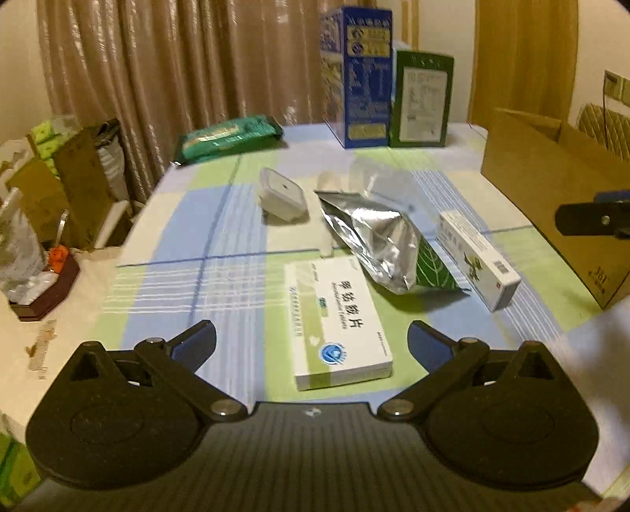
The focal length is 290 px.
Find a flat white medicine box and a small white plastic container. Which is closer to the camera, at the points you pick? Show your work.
Flat white medicine box: at (335, 319), depth ≈ 22.4 cm
Small white plastic container: at (282, 195), depth ≈ 34.0 cm
Compare the depths: 22.4 < 34.0
Closer: flat white medicine box
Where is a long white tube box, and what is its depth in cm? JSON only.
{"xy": [478, 258], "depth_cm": 25.5}
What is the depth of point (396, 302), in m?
0.266
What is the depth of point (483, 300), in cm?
25.6
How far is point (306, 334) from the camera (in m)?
0.215
